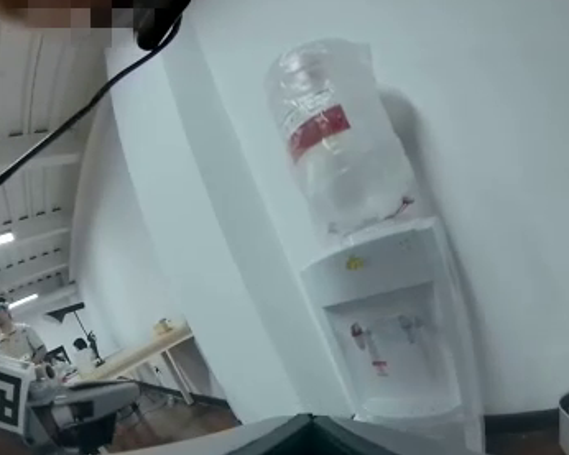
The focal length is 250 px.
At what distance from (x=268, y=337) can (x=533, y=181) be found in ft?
2.953

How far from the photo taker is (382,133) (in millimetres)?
519

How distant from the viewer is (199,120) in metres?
0.956

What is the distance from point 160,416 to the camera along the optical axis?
189.3 cm

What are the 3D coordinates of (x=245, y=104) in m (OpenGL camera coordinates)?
(-0.158, 0.498, -1.014)

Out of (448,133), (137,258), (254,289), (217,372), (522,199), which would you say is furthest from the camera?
(137,258)

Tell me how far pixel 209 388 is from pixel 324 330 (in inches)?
66.91

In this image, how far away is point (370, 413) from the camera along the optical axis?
469 mm

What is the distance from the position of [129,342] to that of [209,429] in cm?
181.7

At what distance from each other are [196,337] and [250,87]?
3.605 ft

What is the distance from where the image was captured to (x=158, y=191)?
106.0 cm

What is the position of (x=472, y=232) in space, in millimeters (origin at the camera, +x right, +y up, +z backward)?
(506, 14, -578)

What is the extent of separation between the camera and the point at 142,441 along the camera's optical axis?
1.545m

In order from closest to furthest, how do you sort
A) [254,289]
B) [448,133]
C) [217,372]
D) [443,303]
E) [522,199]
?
[443,303] < [522,199] < [448,133] < [254,289] < [217,372]

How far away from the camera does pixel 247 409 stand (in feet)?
3.079

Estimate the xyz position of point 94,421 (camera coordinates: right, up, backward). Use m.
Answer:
(-0.226, -0.197, -0.191)

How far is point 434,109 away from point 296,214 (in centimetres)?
55.6

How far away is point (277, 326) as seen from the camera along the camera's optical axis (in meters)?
0.811

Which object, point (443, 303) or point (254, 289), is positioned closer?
point (443, 303)

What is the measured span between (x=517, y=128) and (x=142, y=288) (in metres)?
2.408

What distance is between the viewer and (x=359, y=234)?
1.760 ft

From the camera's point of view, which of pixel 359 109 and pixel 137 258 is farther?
pixel 137 258
